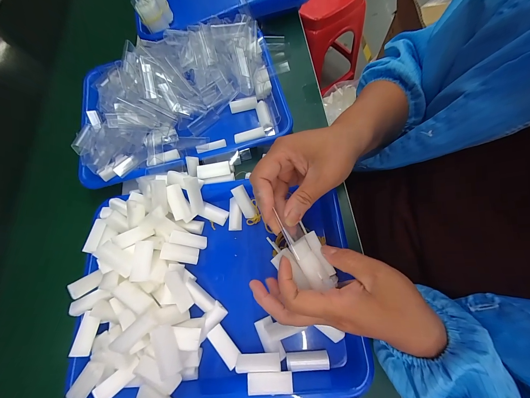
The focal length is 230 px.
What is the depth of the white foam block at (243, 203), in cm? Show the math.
Endpoints: (236, 186), (252, 218)
Actual size ≈ 4.8 cm
Size in the image = √((252 - 236)² + (218 - 186)²) = 36 px
Distance from the camera = focal length · actual size / size in the image = 230 · 4.8 / 36 = 30.7 cm
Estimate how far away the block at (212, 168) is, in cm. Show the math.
Endpoints: (197, 173), (230, 167)
Actual size ≈ 4.7 cm
Size in the image = √((230 - 197)² + (173 - 167)²) = 34 px
Distance from the camera = focal length · actual size / size in the image = 230 · 4.7 / 34 = 31.8 cm
